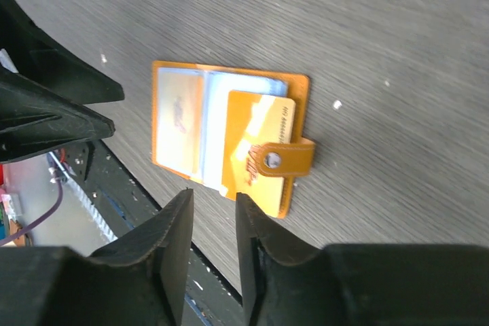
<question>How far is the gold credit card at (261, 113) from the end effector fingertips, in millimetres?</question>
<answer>Roughly 82 mm</answer>
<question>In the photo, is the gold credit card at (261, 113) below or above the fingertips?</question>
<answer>Above</answer>
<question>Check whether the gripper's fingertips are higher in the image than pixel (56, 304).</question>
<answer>Yes</answer>
